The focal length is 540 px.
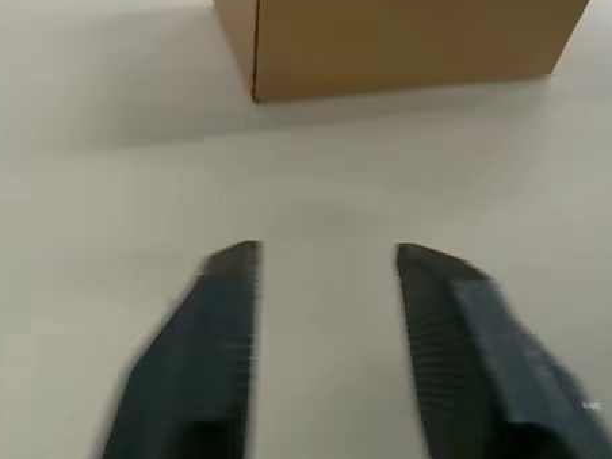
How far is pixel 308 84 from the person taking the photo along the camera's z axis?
0.201 m

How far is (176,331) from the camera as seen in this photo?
2.67 inches

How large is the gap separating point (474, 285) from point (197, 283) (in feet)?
0.126

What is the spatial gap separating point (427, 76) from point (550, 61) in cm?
5.5

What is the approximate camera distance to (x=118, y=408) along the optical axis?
60 millimetres

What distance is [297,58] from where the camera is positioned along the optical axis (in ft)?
0.628

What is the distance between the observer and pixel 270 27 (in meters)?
0.180

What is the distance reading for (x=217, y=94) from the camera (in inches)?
7.97

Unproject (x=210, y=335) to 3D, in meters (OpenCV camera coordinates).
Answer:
(-0.012, 0.013, 0.067)

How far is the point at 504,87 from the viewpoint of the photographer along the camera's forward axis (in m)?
0.214

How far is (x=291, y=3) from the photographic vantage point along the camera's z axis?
17.6cm

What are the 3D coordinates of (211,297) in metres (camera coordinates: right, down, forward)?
(-0.013, 0.009, 0.073)

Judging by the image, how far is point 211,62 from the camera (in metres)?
0.215

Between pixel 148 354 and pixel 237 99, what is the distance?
0.150 meters

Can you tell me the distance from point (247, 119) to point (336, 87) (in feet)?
0.124

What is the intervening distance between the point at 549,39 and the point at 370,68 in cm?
7.7

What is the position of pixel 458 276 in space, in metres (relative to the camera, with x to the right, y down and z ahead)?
(0.021, 0.007, 0.076)
